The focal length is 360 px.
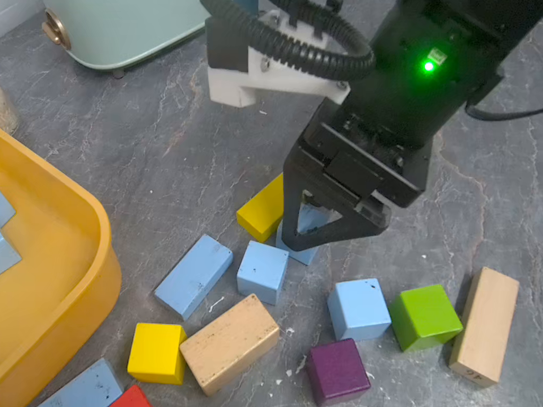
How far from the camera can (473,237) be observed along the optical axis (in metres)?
0.305

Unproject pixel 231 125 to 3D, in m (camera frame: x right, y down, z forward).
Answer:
(-0.044, -0.074, 0.374)

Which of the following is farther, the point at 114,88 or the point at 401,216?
the point at 114,88

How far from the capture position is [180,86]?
1.348ft

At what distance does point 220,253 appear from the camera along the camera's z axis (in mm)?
270

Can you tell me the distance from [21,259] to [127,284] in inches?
3.66

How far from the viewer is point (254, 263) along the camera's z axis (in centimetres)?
24.9

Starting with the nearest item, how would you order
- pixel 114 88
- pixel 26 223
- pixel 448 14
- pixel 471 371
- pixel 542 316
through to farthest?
pixel 448 14
pixel 471 371
pixel 542 316
pixel 26 223
pixel 114 88

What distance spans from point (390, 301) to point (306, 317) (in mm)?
64

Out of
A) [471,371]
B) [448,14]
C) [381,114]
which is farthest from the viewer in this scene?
[471,371]

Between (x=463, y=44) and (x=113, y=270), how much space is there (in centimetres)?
22.7

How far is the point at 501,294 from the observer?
261 millimetres

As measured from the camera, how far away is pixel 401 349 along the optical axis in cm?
24.8

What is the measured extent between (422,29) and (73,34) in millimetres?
356

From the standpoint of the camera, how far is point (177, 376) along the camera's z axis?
211mm

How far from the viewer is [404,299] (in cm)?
23.9

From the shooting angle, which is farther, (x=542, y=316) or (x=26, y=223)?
(x=26, y=223)

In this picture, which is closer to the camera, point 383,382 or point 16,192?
point 383,382

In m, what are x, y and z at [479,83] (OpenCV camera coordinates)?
(0.095, -0.051, 0.181)

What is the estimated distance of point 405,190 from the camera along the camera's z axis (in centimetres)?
18.6

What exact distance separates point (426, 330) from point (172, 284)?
0.172 m

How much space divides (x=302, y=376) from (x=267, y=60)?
18.7 cm

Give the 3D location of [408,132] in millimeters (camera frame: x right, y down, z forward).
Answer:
(69, -33, 195)
